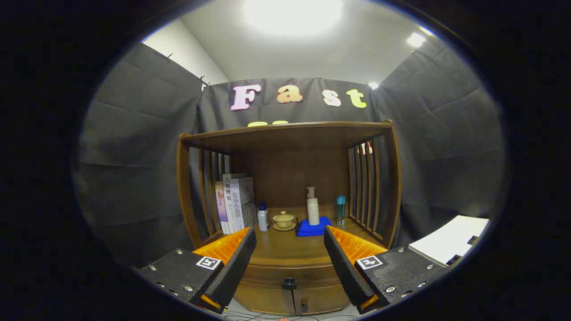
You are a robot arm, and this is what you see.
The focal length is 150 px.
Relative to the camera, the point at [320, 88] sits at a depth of 122.2 cm.
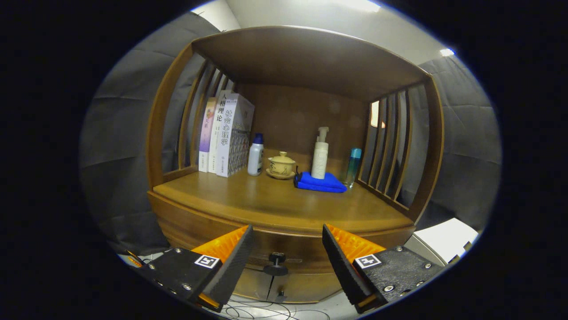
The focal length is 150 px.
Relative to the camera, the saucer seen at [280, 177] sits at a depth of 40.6 cm.
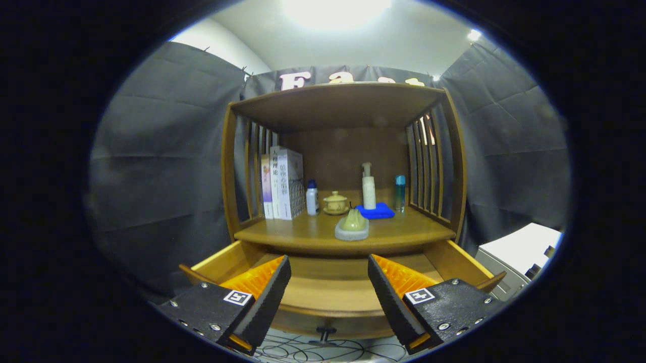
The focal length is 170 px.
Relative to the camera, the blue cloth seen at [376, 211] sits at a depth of 48.2 cm.
